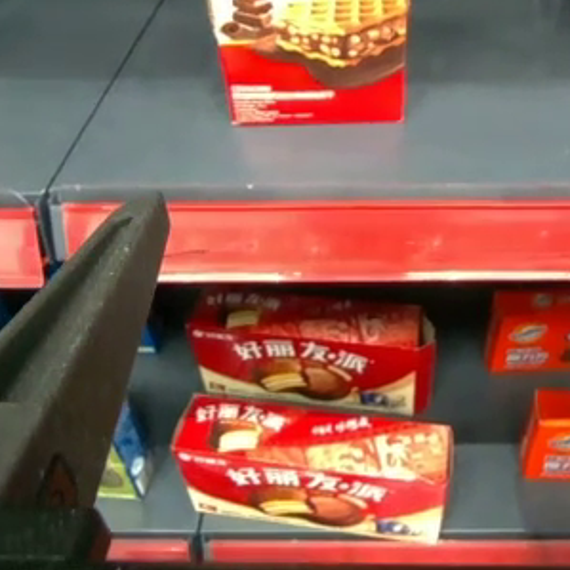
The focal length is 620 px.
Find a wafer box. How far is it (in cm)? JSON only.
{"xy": [313, 6], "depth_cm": 28.1}
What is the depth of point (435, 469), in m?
0.469
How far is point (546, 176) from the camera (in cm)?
28.8
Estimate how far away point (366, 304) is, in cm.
57.6
